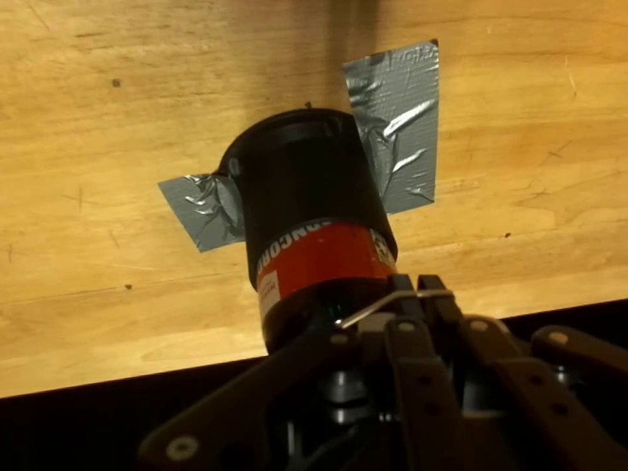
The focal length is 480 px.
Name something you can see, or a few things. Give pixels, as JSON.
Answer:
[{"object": "band", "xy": [376, 306]}]

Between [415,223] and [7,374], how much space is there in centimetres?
36.8

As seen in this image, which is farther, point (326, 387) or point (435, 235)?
point (435, 235)

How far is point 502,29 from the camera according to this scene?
23.4cm

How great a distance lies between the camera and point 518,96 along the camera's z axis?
270 mm

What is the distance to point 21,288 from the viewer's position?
13.21 inches

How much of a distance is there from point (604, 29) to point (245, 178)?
0.658ft

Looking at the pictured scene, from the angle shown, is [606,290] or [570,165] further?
[606,290]

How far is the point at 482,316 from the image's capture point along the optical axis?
13.4 centimetres

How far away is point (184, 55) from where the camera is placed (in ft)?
0.72

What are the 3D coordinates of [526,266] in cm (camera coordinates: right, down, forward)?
(19.0, 2.8, 42.2)

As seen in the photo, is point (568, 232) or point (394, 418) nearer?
point (394, 418)

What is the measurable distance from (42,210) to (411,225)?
239 mm

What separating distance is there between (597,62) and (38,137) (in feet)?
0.97

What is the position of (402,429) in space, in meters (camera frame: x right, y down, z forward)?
(0.015, 0.033, 0.081)

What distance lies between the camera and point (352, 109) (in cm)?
25.8

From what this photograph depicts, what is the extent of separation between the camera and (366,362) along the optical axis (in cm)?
11.6

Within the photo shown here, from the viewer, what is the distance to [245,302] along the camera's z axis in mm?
394
